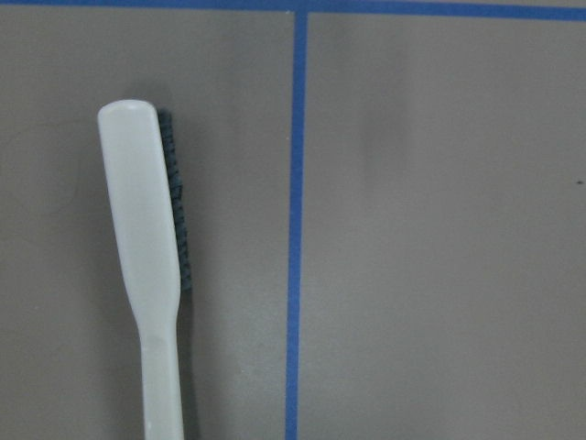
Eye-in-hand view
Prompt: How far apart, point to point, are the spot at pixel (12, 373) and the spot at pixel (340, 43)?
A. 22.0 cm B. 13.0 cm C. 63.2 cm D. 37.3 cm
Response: D

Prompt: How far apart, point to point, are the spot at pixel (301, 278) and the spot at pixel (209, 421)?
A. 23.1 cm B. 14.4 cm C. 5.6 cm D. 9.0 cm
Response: B

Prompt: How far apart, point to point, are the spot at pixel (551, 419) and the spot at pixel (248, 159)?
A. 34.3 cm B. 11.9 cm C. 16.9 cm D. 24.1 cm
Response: A

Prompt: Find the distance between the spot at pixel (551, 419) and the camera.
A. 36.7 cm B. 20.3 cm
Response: A

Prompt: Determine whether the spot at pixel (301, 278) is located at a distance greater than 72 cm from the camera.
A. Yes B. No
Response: B

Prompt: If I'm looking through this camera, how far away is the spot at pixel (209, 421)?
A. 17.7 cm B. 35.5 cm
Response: B

